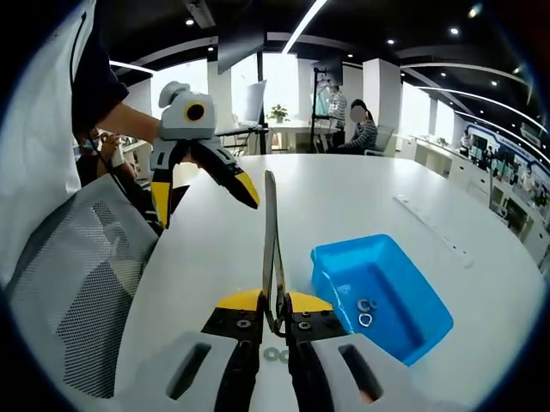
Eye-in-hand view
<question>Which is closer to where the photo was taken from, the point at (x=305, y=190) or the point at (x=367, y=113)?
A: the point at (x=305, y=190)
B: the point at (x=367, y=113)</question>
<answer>A</answer>
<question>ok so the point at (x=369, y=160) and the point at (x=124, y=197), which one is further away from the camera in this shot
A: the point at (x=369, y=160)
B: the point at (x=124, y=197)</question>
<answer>A</answer>
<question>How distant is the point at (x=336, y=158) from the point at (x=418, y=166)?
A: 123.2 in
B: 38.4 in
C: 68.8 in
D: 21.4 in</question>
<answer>D</answer>
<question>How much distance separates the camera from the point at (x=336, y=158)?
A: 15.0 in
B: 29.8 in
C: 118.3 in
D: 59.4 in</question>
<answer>B</answer>
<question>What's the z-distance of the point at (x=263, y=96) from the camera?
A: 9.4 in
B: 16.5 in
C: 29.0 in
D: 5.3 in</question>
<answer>C</answer>
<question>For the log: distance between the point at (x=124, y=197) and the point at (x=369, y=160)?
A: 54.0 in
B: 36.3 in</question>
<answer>B</answer>
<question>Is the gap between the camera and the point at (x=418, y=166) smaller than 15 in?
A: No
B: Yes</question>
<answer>A</answer>
